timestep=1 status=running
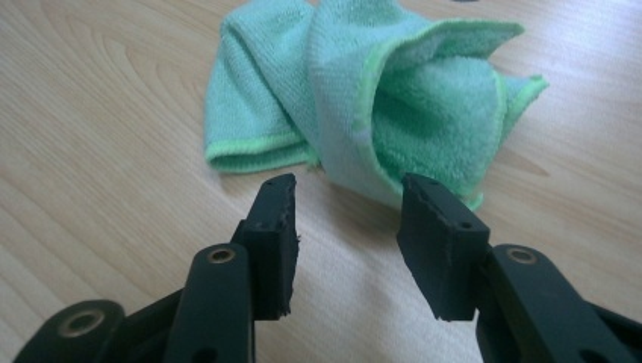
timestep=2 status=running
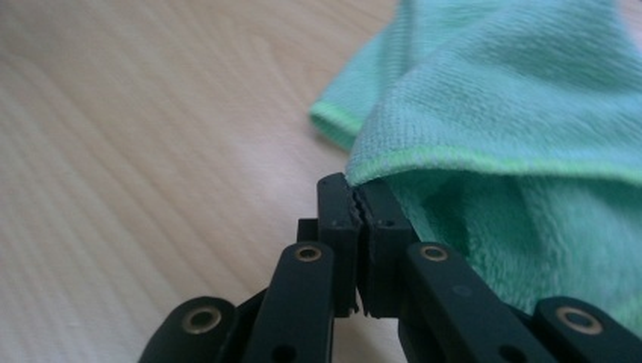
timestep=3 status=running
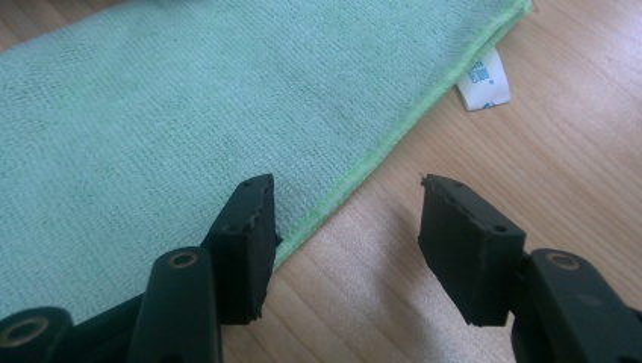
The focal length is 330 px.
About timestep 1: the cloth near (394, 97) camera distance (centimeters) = 15.1
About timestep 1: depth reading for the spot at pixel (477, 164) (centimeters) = 13.6
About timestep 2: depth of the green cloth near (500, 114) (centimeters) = 11.3
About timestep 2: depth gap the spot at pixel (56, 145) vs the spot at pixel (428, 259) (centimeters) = 10.6
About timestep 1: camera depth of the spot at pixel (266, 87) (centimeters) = 16.2
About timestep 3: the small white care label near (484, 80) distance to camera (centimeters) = 14.0
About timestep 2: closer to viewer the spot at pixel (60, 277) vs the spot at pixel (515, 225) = spot at pixel (515, 225)
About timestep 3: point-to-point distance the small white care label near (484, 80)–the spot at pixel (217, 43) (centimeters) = 11.5
